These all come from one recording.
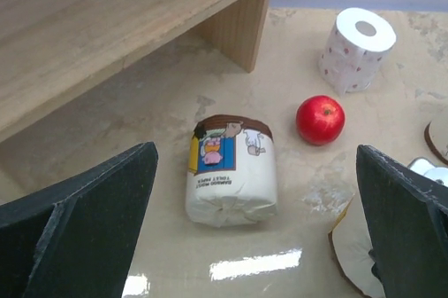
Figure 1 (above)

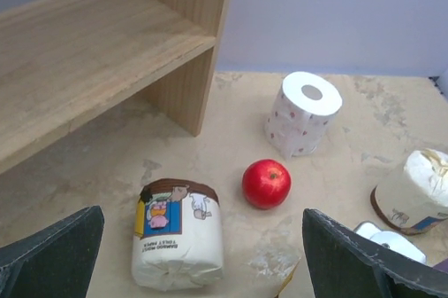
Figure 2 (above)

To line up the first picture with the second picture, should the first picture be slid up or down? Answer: down
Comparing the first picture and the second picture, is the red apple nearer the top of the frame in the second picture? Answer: no
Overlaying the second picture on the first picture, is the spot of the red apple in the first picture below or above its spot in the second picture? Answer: above
